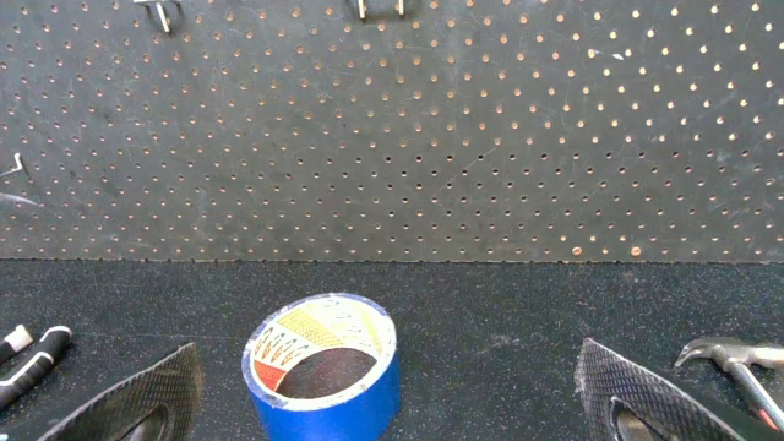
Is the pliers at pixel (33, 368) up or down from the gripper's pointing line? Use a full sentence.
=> For pointing at the pliers at pixel (33, 368), the required vertical shift in the tool frame is down.
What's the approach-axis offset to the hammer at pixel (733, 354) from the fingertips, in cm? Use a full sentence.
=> Ignoring sideways offset, the hammer at pixel (733, 354) is ahead of the fingertips along the gripper's axis by 12.1 cm.
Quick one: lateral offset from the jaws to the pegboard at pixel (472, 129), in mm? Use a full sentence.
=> To be in line with the pegboard at pixel (472, 129), the fingertips should slide 61 mm right.
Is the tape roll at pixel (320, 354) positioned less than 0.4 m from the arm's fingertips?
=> Yes
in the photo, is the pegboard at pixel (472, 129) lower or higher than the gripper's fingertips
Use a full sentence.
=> The pegboard at pixel (472, 129) is higher in the photo.
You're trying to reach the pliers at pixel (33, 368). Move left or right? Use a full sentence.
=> The side of the gripper that the pliers at pixel (33, 368) is on is the left.
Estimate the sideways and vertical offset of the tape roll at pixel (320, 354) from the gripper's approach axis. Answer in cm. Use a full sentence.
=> The sideways and vertical offset from the gripper's axis to the tape roll at pixel (320, 354) is 5.4 cm left and 15.2 cm down.
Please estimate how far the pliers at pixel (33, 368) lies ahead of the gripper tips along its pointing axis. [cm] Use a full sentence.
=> Moving straight along its axis, the tool tip reaches the level of the pliers at pixel (33, 368) after 13.1 cm.
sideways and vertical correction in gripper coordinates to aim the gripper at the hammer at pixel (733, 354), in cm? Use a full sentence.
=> To line the gripper up with the hammer at pixel (733, 354) in its own frame, it should move 22.3 cm right and 12.6 cm down.
